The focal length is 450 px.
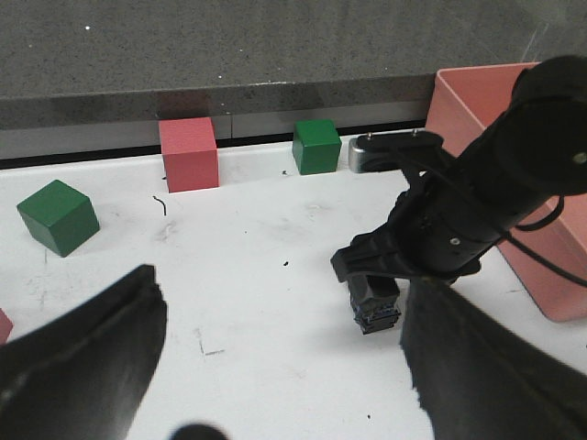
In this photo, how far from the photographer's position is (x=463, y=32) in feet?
2.184

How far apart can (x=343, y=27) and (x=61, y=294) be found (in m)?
0.492

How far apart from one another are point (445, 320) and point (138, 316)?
61 mm

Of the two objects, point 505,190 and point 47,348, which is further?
point 505,190

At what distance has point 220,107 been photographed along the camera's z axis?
0.536 metres

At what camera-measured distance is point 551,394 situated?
66 mm

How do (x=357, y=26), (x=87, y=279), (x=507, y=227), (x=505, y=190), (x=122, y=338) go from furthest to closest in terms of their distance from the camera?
(x=357, y=26) → (x=87, y=279) → (x=507, y=227) → (x=505, y=190) → (x=122, y=338)

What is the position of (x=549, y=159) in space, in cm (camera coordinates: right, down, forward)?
(13.0, -2.0, 23.1)

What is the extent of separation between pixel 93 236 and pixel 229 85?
0.728ft

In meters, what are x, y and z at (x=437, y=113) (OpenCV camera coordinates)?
(0.182, -0.110, 0.575)

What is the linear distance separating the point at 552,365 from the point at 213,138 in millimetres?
461

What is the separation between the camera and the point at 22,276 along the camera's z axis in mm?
429

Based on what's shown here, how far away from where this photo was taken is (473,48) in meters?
0.634

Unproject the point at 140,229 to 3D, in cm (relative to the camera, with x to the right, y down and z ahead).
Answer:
(-16.4, 3.2, 48.1)

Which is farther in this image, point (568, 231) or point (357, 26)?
point (357, 26)

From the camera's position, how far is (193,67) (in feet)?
1.767

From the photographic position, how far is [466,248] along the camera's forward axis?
299 millimetres

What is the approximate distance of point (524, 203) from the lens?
0.862 feet

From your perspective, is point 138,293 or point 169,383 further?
point 169,383

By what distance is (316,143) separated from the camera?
0.532 metres

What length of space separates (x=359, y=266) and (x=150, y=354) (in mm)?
247

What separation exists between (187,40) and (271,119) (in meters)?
0.148

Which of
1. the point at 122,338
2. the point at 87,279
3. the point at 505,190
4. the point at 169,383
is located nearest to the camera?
the point at 122,338
